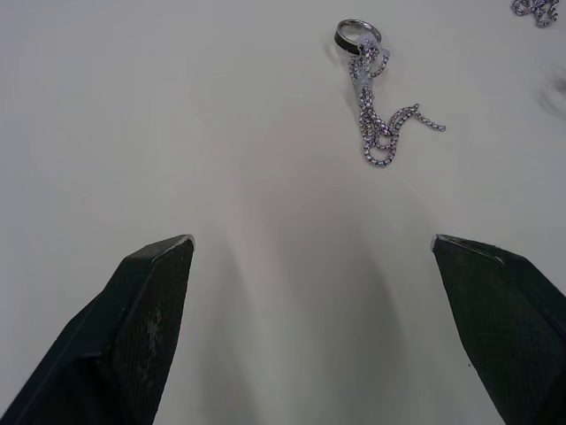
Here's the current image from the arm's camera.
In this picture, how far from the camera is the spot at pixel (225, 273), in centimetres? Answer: 13.1 cm.
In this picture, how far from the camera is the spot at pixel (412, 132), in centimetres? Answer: 15.0 cm.
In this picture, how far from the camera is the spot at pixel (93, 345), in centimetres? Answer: 5.5 cm.
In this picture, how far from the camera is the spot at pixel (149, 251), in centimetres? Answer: 7.9 cm.
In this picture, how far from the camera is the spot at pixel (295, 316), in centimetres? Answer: 12.3 cm.
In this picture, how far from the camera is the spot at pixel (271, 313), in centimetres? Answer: 12.4 cm.
